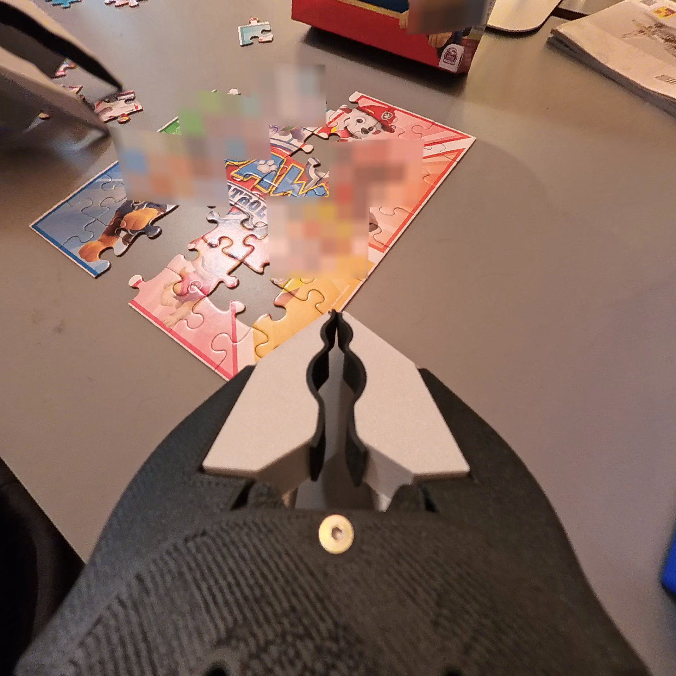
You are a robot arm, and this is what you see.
1. How far away from the viewer does the spot at pixel (x=13, y=400) sit in centimetres?
It's about 16.2 cm away.
2. Estimate the camera's range to the spot at pixel (x=457, y=127). Answer in centimetres.
Maybe 23.6 cm.
3. Is the gap between the camera and the spot at pixel (x=374, y=14) smaller than 10 cm? Answer yes or no.
no
